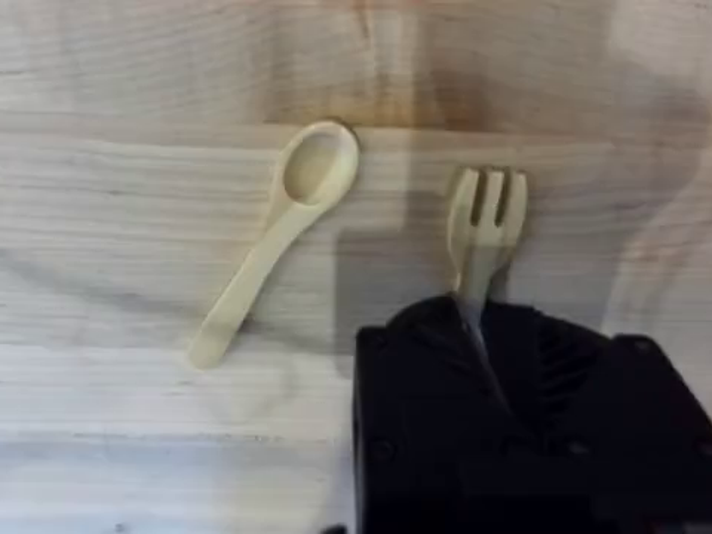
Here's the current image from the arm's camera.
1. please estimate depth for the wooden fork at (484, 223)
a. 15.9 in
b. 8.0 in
b
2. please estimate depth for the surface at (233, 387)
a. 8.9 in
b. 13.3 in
a
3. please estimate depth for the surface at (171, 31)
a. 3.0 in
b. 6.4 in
b
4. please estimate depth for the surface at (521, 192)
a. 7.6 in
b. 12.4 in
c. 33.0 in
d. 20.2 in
a
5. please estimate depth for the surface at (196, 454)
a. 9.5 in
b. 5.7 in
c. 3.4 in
a
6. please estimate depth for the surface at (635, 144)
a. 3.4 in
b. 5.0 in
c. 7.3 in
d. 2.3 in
c
